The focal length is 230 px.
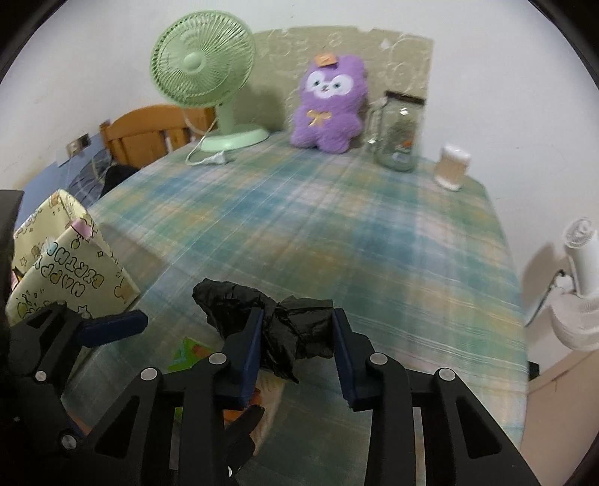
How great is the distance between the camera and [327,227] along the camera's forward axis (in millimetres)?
246

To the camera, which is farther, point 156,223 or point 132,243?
point 156,223

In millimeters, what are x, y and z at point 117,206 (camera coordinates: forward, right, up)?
(304, -312, 88)

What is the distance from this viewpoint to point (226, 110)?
424mm

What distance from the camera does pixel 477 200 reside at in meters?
0.305

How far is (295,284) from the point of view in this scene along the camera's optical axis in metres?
0.193

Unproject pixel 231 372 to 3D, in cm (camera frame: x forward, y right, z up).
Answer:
(7.3, -2.4, -4.1)

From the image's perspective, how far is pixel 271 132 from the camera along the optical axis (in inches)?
20.19

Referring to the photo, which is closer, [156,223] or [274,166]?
[156,223]

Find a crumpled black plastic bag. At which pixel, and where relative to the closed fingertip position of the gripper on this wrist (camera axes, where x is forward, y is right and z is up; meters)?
[277,325], offset (-0.021, -0.011, 0.003)

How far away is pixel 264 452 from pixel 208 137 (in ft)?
1.872

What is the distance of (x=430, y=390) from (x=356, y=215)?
221 millimetres

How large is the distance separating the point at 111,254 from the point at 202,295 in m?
0.097

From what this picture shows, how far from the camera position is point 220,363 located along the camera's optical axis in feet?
0.244

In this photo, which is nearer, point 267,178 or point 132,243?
point 132,243

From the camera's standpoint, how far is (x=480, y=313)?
160mm

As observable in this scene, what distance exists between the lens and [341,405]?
0.402ft

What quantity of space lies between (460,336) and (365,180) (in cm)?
25.6
